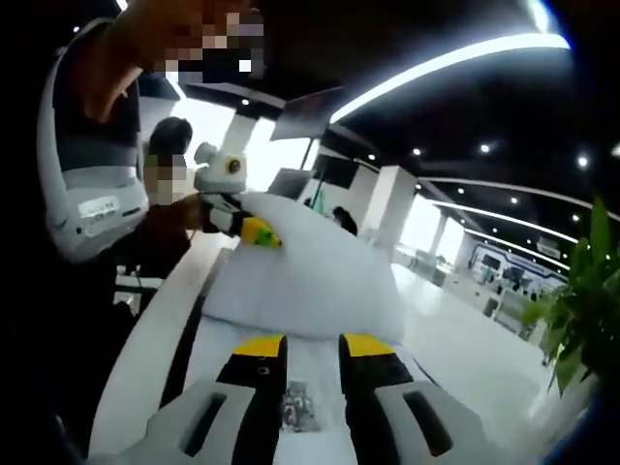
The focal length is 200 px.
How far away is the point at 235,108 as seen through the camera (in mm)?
3910

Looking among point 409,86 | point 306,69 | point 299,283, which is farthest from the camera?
point 306,69

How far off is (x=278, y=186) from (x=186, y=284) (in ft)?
3.58

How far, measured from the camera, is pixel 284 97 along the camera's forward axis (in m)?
3.38

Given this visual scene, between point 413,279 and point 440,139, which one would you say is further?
point 440,139

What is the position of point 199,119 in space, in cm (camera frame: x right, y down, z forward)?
(-270.7, -280.3, 370.4)

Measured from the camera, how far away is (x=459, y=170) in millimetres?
3303

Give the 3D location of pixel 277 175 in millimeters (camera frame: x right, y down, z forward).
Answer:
(-241, -418, 1322)

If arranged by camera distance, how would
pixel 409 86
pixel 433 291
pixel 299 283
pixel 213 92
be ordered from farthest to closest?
pixel 213 92, pixel 409 86, pixel 433 291, pixel 299 283

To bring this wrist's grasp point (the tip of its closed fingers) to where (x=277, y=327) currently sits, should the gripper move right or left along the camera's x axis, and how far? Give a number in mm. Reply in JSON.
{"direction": "left", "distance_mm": 56}

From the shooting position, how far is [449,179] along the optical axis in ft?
12.66

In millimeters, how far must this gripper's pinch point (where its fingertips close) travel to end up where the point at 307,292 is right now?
130

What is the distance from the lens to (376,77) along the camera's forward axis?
2064mm

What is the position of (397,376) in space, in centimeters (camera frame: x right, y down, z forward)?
(3.3, 5.4, 6.1)

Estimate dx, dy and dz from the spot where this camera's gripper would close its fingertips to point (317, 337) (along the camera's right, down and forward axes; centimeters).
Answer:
(-0.6, 7.8, 12.4)

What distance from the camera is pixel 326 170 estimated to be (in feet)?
7.33

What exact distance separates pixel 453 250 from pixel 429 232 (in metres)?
1.18

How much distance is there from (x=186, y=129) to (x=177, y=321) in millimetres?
993

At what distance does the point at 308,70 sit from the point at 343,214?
234.3 cm

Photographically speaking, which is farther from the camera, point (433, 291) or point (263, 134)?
point (263, 134)

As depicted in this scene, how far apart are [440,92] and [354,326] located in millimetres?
2983

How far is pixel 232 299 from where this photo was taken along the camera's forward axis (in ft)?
0.76

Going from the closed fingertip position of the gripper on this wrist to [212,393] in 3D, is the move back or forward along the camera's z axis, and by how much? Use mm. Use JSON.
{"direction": "back", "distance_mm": 78}

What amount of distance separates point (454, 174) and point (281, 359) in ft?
16.10

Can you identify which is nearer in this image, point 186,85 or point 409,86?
point 409,86

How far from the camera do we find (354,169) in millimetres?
2205

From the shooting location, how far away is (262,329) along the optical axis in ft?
0.76
